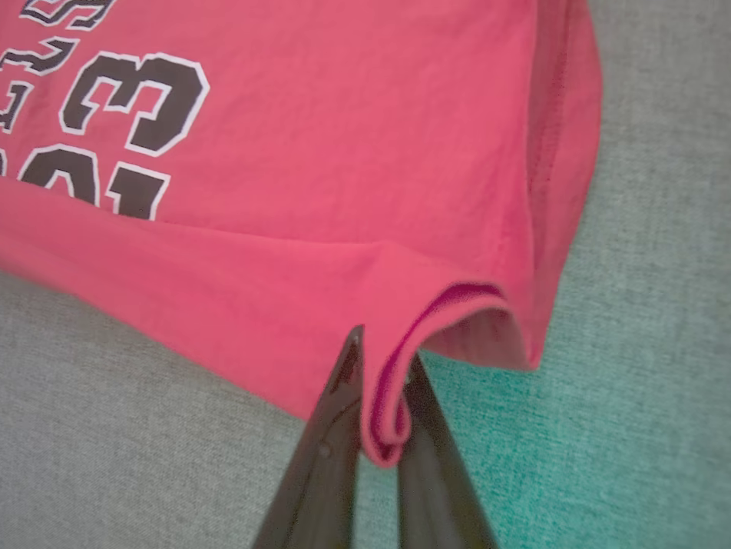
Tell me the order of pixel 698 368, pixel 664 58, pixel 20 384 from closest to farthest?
1. pixel 698 368
2. pixel 664 58
3. pixel 20 384

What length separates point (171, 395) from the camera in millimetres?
138

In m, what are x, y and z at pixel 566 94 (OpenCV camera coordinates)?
(0.063, -0.056, 0.120)

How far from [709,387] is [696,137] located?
7.3 centimetres

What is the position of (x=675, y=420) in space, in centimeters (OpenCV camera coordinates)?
(8.4, 4.0, 9.6)

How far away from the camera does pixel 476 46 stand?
0.133 m

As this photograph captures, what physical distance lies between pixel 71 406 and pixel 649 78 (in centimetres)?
24.3

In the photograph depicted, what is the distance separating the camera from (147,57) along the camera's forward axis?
0.171m

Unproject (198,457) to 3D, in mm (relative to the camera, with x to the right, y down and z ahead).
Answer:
(-60, 66, 131)

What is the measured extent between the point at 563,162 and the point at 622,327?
0.052 m

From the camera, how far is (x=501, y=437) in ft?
0.349

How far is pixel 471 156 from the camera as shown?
12.4cm

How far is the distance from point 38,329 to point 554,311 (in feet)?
0.676

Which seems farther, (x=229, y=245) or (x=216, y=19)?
(x=216, y=19)

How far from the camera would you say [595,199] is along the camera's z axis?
113mm

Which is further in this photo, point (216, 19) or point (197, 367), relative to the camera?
point (216, 19)

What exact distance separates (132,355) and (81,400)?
0.107 feet

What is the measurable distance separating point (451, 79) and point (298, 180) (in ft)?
0.206

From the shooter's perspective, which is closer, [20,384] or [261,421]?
[261,421]

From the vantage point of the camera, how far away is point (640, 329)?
103 mm

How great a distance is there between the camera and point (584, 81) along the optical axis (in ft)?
0.393

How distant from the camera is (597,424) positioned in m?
0.101

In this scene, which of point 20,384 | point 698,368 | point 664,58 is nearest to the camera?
point 698,368
